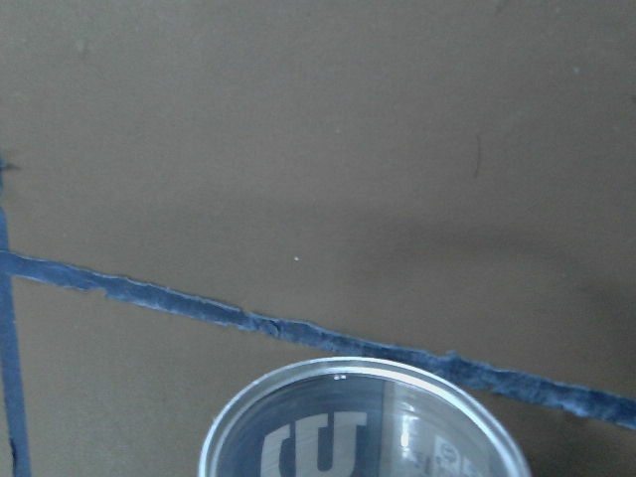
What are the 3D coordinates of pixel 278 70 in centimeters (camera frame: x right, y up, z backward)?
(-1.2, 5.0, -13.5)

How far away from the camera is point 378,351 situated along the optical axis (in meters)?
0.15

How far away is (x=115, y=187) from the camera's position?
0.16 metres

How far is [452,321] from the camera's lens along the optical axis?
144 millimetres

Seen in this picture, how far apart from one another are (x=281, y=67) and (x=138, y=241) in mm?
78

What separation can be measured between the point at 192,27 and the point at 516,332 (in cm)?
13.3

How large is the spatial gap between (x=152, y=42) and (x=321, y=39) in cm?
5.3

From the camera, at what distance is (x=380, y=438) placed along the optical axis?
0.14 meters

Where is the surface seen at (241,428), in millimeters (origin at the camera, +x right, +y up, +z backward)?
(-23, -56, -138)

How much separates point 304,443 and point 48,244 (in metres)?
0.12

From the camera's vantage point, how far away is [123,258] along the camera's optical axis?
16.6 centimetres

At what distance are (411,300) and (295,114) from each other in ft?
0.22

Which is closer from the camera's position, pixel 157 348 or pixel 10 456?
pixel 157 348

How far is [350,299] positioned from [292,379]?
0.101 ft

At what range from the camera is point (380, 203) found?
0.14 m

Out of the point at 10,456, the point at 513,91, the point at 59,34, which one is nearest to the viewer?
the point at 513,91

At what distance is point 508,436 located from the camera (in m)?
0.13

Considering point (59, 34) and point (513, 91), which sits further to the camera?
point (59, 34)

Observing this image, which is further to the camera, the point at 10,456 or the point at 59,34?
the point at 10,456

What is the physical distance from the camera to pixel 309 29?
0.13m

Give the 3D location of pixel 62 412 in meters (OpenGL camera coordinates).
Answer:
(-0.108, -0.072, -0.194)

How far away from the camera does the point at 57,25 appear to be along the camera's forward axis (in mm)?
146

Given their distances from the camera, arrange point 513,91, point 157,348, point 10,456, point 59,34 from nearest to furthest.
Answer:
1. point 513,91
2. point 59,34
3. point 157,348
4. point 10,456
